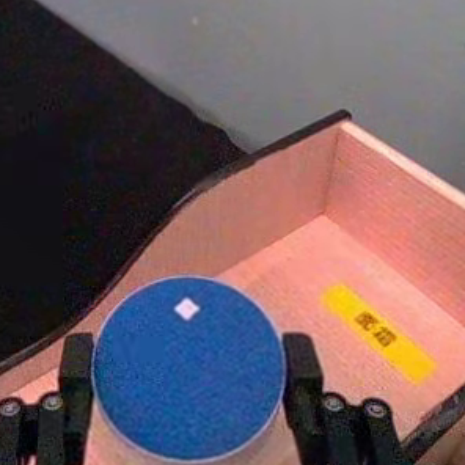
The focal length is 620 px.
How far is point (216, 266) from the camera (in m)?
0.264
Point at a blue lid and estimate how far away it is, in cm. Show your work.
Pixel: (189, 363)
Endpoints: (93, 369), (283, 369)
Size in the image = 283 − 93 = 190 px
True size ≈ 4.6 cm
Depth = focal length × true size / size in the image = 620 × 4.6 / 190 = 15.0 cm
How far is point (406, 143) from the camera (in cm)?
34.7
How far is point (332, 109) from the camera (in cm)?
38.4
